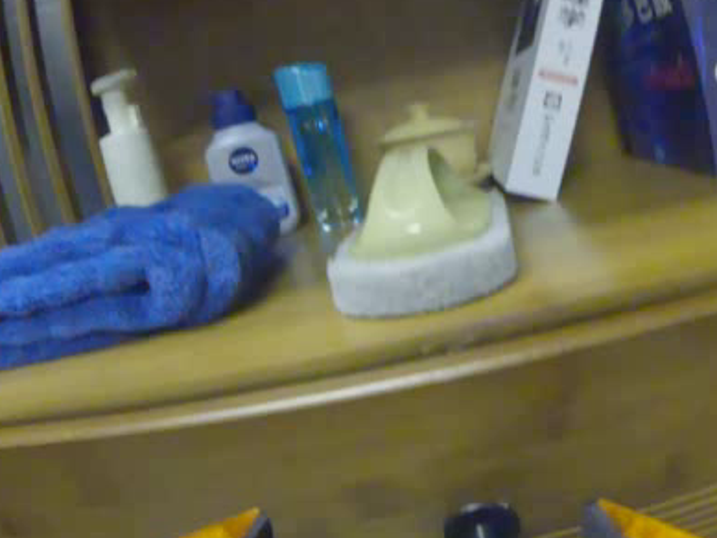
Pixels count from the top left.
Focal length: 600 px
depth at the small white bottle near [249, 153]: 46.5 cm
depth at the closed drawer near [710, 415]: 18.2 cm
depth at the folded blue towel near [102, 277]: 25.3 cm
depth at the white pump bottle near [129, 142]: 45.7 cm
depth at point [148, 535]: 21.3 cm
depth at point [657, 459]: 18.8 cm
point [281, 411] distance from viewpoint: 19.3 cm
